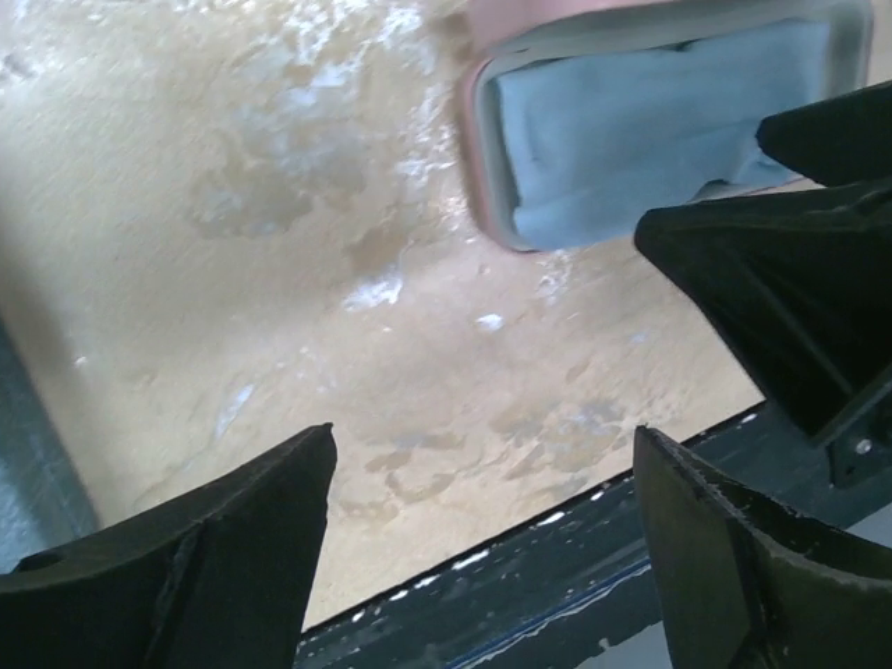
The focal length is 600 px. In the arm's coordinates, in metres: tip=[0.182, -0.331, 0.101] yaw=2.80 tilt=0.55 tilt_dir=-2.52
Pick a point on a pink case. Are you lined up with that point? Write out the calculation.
Pink case: pixel (528, 31)
Spot straight below the gripper: (412, 314)
Offset right in the image: about 0.039 m
Offset up in the image: about 0.097 m
Image right, in the arm's axes = (cos(yaw), sin(yaw)) = (cos(2.80), sin(2.80)) = (-0.942, 0.335)
Image up, in the arm's axes = (-sin(yaw), cos(yaw)) = (-0.335, -0.942)
Move = offset right * image right + offset up * image up = 0.039 * (-0.942, 0.335) + 0.097 * (-0.335, -0.942) = (-0.069, -0.078) m
Goal = tip + move = (0.182, -0.331) + (-0.069, -0.078) = (0.113, -0.409) m
Length of the move = sqrt((-0.069)^2 + (-0.078)^2) = 0.104 m
Lined up (within 0.02 m)? 0.104 >= 0.02, so no
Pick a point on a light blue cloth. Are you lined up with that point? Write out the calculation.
Light blue cloth: pixel (630, 124)
Spot straight below the gripper: (412, 314)
Offset right in the image: about 0.081 m
Offset up in the image: about 0.068 m
Image right, in the arm's axes = (cos(yaw), sin(yaw)) = (cos(2.80), sin(2.80)) = (-0.942, 0.335)
Image up, in the arm's axes = (-sin(yaw), cos(yaw)) = (-0.335, -0.942)
Move = offset right * image right + offset up * image up = 0.081 * (-0.942, 0.335) + 0.068 * (-0.335, -0.942) = (-0.099, -0.037) m
Goal = tip + move = (0.182, -0.331) + (-0.099, -0.037) = (0.083, -0.368) m
Length of the move = sqrt((-0.099)^2 + (-0.037)^2) = 0.106 m
Lined up (within 0.02 m)? 0.106 >= 0.02, so no
